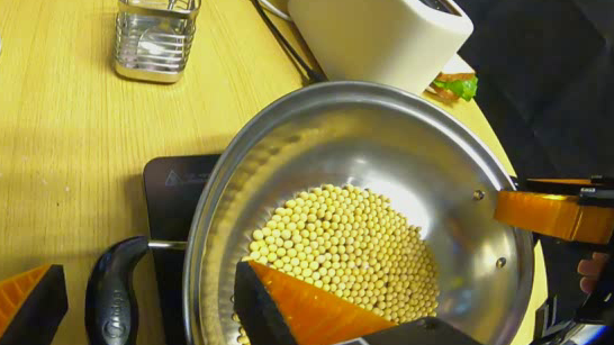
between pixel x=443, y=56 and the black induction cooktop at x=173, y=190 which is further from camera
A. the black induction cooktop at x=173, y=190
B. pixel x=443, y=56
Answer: B
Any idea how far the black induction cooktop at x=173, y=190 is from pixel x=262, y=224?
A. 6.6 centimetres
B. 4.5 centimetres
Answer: A
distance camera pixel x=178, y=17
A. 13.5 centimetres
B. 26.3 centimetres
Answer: B
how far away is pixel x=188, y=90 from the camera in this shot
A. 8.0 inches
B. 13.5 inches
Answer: B
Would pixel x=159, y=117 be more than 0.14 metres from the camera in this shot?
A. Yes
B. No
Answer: A
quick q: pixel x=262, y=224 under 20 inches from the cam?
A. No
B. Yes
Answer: B
